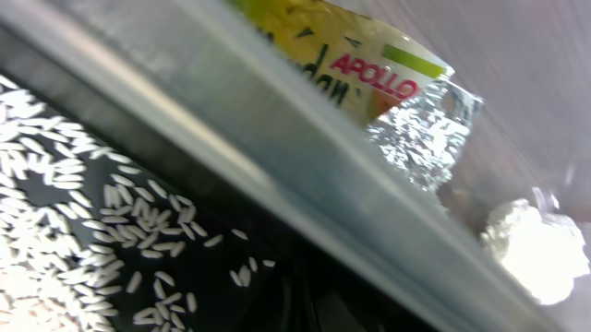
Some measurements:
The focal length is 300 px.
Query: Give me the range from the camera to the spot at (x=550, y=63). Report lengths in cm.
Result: 20.5
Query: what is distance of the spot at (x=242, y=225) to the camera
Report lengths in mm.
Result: 105
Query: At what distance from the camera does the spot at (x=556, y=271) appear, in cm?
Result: 15.0
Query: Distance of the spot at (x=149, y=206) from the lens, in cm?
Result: 9.7
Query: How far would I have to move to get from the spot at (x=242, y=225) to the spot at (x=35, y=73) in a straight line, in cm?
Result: 7.4
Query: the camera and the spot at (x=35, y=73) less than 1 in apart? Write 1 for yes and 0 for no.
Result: 0
